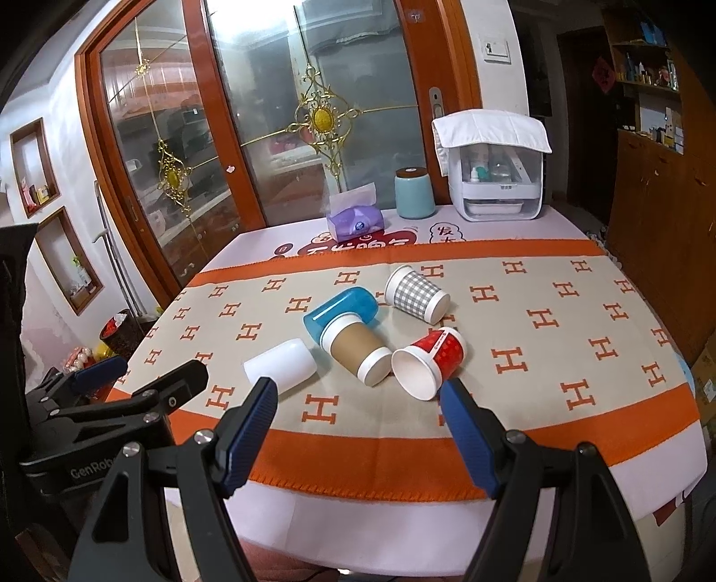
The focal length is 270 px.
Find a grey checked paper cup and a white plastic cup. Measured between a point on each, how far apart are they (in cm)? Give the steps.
Grey checked paper cup: pixel (416, 296), depth: about 40.0 cm
White plastic cup: pixel (289, 362), depth: about 35.1 cm
Offset in the image plane: about 19.8 cm
Depth offset = 40.0 - 35.1 = 4.9 cm
Distance = sqrt(offset in the image plane^2 + depth offset^2) = sqrt(19.8^2 + 4.9^2) = 20.4 cm
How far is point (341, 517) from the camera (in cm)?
22.7
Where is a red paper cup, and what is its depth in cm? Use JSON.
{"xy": [424, 364], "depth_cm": 28.6}
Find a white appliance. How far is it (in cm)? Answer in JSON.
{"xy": [491, 158], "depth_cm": 56.5}
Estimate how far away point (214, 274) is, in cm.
72.9
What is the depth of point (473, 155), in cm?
56.2
